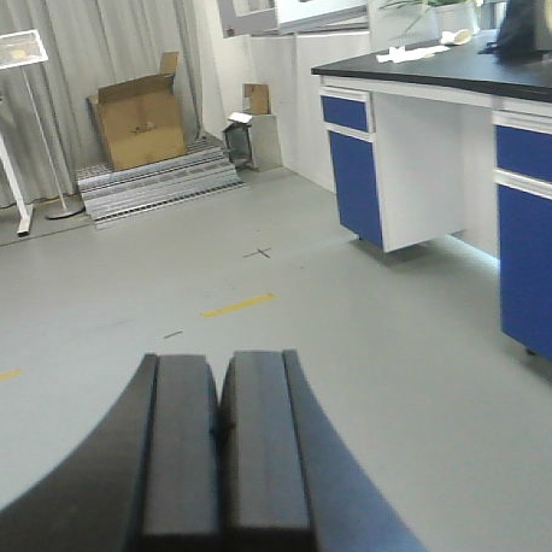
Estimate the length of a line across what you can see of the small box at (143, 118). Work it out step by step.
Actual span ≈ 53.1 cm
Endpoints: (134, 79), (154, 161)
Apparent span = √((154 - 134)² + (161 - 79)²) = 84 px
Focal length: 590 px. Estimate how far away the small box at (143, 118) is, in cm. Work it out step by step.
Distance = focal length · actual span / apparent span = 590 · 53.1 / 84 = 373.0 cm
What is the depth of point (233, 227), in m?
3.048
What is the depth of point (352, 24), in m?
2.589
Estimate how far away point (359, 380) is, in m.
1.661
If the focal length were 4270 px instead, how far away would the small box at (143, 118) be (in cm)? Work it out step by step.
Distance = focal length · actual span / apparent span = 4270 · 53.1 / 84 = 2699.2 cm
